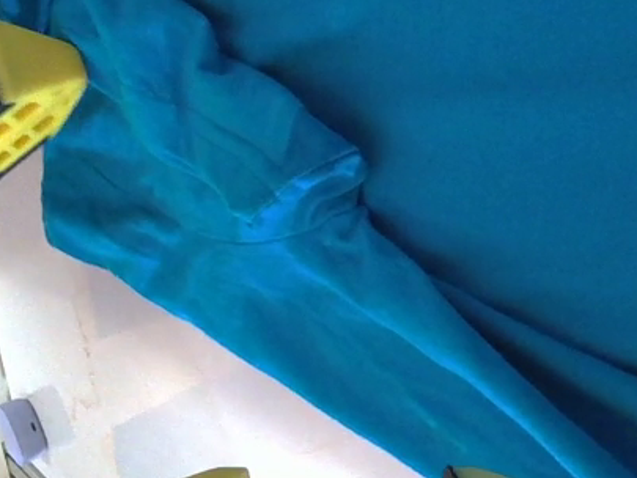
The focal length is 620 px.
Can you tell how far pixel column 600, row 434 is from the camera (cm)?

Depth: 18.0 centimetres.

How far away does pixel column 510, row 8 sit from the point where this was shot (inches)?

Somewhere near 6.4 inches.

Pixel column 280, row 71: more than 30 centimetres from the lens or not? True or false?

false

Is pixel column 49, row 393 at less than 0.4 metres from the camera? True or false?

false

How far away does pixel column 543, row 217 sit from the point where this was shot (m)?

Looks like 0.170 metres.

